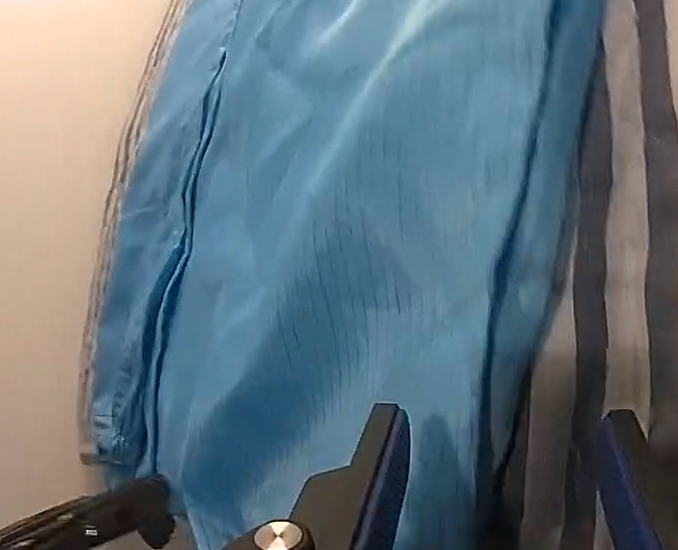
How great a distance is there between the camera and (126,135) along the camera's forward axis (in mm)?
676

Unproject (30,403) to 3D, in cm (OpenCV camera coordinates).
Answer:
(-32.4, 13.0, 58.0)

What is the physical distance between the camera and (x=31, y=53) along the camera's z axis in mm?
628

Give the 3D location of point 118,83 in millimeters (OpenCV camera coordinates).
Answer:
(-267, -216, 678)

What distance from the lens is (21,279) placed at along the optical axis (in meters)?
0.597

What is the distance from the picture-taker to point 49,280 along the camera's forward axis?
2.011 feet

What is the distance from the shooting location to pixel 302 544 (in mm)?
83

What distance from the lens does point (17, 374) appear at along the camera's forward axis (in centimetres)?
57.8

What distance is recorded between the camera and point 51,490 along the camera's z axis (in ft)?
1.871

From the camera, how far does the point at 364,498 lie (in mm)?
96

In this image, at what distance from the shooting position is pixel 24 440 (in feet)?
1.862
